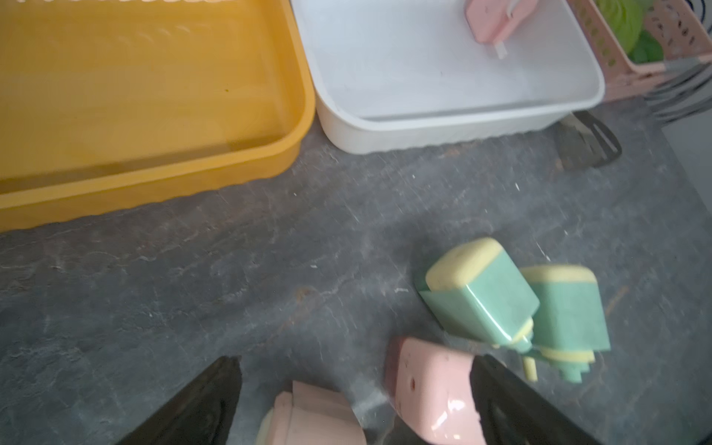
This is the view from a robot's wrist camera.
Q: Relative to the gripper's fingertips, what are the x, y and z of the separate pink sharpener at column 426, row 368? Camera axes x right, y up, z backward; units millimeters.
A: (50, -40, -72)
